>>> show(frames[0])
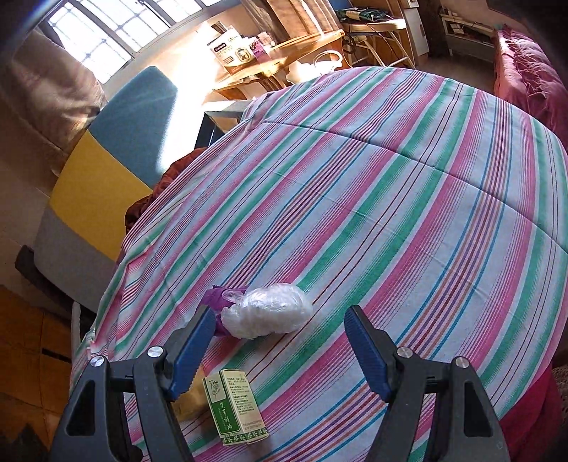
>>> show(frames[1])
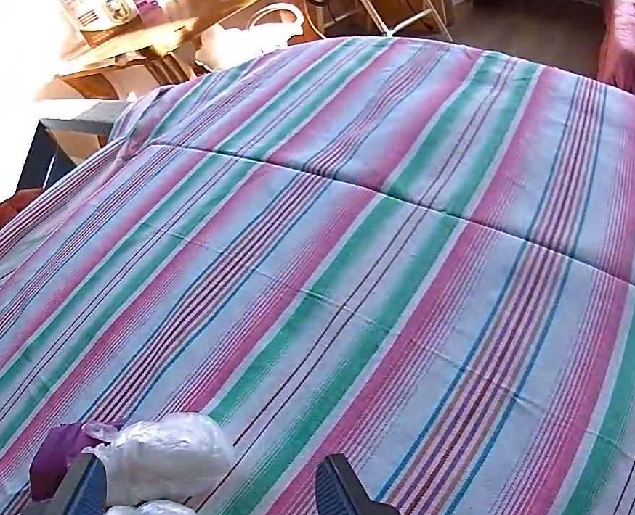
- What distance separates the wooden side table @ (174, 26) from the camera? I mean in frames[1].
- ~29.9 in
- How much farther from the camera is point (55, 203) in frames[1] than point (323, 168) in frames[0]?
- 8.2 in
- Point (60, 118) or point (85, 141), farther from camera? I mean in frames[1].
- Point (85, 141)
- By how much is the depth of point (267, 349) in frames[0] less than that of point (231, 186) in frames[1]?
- 7.1 in
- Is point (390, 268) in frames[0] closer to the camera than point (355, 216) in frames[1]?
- Yes
